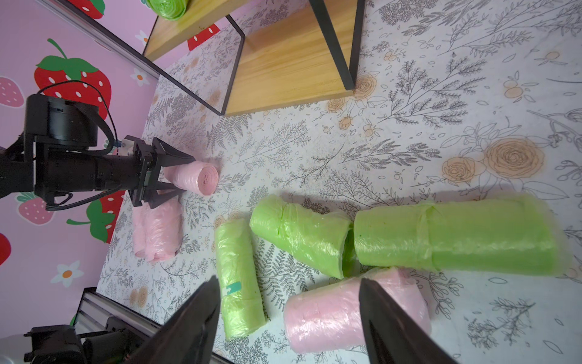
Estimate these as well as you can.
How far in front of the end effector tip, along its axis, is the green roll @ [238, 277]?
12.6 centimeters
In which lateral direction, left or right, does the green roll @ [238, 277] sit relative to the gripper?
left
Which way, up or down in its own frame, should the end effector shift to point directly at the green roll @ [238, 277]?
down
